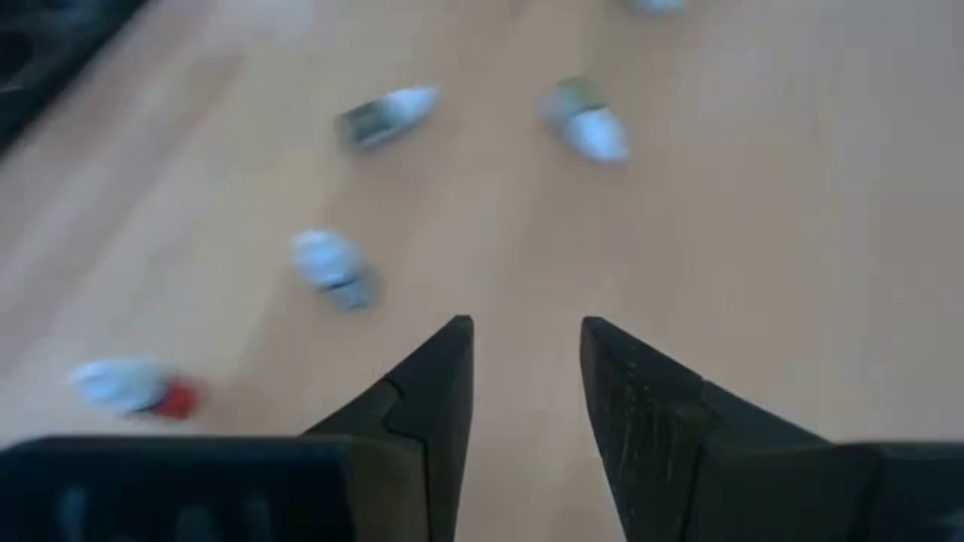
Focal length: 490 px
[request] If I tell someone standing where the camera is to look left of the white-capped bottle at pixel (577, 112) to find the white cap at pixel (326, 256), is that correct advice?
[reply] yes
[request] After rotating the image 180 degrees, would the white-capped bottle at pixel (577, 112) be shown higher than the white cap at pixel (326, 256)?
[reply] no
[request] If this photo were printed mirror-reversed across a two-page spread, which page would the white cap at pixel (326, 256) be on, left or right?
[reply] right
